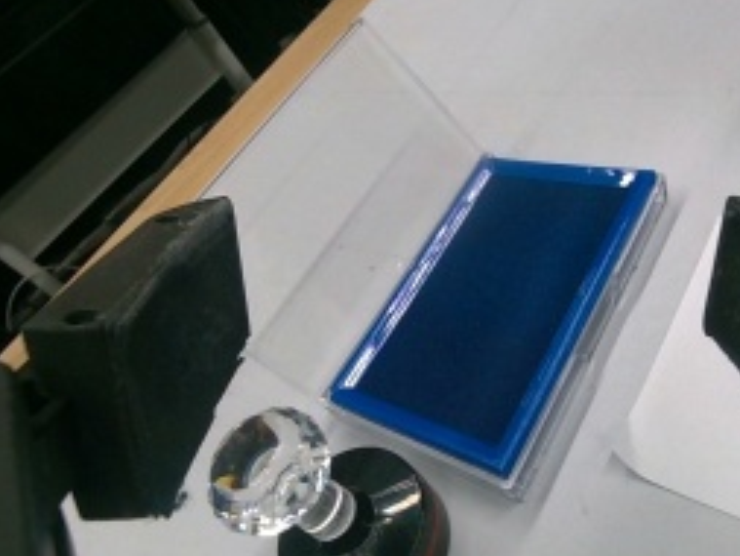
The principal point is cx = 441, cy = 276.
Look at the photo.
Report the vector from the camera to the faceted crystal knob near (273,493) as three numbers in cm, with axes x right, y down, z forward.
(-4.3, 5.5, 16.0)
